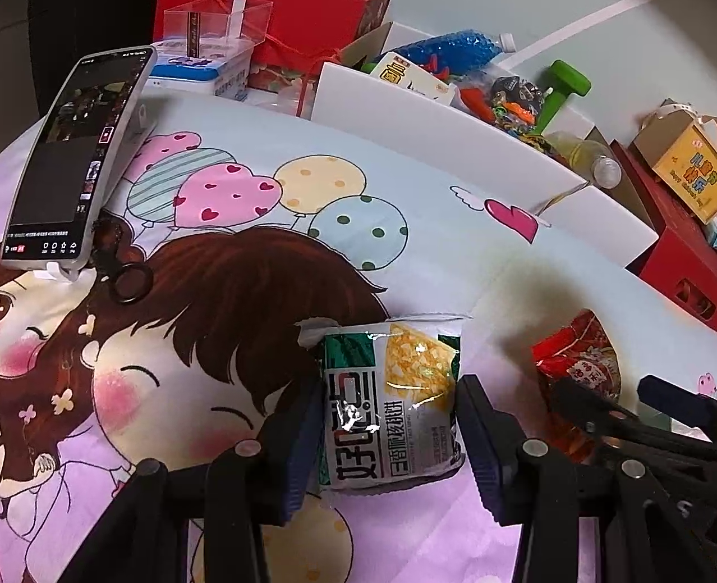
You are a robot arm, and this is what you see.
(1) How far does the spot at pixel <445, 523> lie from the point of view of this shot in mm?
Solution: 126
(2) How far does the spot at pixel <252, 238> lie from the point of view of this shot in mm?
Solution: 182
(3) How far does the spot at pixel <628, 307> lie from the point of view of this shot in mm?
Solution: 251
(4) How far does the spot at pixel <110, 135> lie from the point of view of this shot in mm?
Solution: 150
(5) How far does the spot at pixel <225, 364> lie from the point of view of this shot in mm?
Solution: 139
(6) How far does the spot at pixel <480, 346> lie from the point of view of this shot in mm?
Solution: 183
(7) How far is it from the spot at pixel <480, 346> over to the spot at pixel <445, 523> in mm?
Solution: 98
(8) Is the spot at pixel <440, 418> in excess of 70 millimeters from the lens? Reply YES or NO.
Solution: YES
